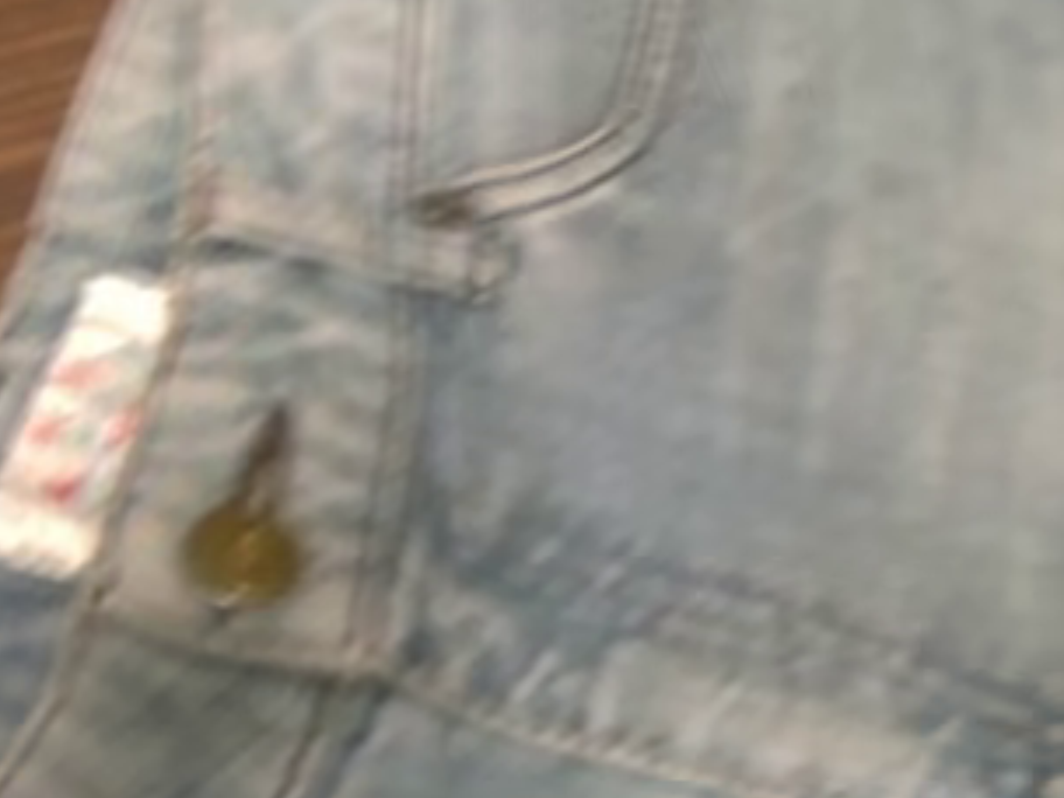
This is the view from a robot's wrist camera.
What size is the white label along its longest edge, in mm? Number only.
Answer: 54
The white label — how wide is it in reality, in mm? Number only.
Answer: 17
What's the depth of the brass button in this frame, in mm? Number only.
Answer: 190
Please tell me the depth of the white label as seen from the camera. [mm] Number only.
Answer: 188
